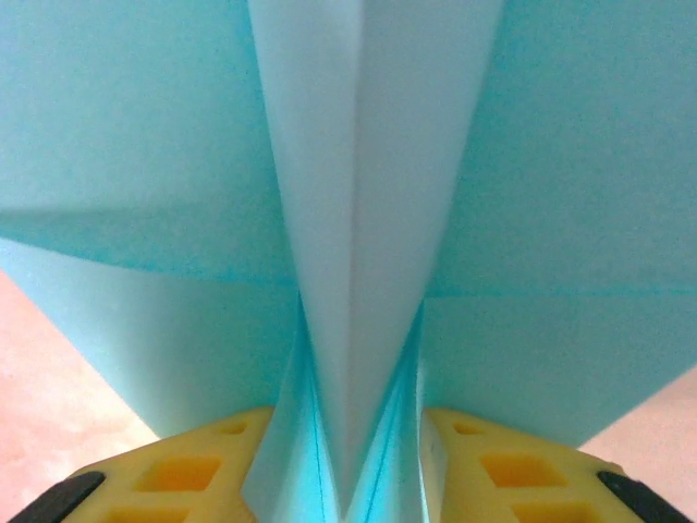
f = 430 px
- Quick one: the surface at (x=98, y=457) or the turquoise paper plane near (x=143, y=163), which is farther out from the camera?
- Between the turquoise paper plane near (x=143, y=163) and the surface at (x=98, y=457), the object deeper in the scene is the surface at (x=98, y=457).
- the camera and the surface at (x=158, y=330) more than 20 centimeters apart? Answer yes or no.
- no
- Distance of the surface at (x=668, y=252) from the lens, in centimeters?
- The surface at (x=668, y=252) lies at roughly 8.1 centimeters from the camera.
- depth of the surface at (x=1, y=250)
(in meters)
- Along the camera's viewing axis, the surface at (x=1, y=250) is 0.063 meters out.
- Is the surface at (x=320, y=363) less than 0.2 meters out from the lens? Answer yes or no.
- yes
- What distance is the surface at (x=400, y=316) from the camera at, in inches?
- The estimated depth of the surface at (x=400, y=316) from the camera is 3.2 inches.
